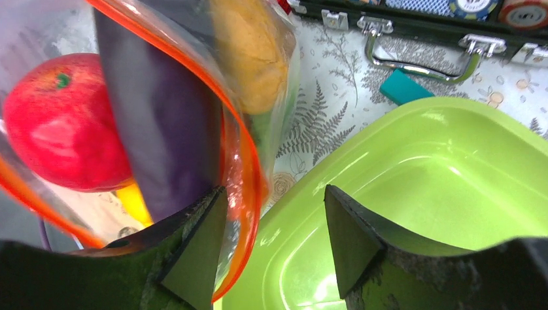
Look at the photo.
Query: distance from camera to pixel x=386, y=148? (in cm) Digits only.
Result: 25.6
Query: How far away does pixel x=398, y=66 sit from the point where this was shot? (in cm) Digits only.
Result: 28.9
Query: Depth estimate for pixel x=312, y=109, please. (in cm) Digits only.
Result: 31.8
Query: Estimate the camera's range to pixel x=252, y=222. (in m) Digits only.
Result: 0.161
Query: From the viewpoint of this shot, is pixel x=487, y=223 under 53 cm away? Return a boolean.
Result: True
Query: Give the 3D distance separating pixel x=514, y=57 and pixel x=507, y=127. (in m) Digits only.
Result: 0.108
